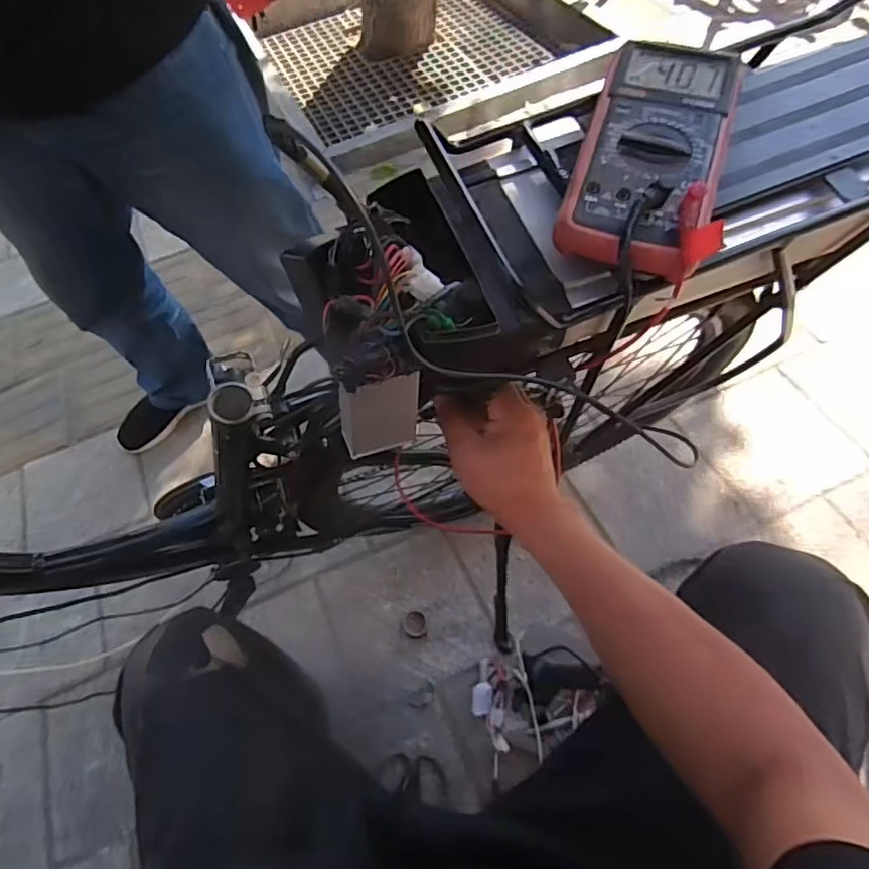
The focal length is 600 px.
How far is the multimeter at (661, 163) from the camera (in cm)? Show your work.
Endpoints: (695, 49), (635, 274)
Real span: about 14.9 cm
Apparent span = sqrt((695 - 635)^2 + (274 - 49)^2) = 233 px
Depth = focal length * real span / apparent span = 600 * 14.9 / 233 = 38.4 cm
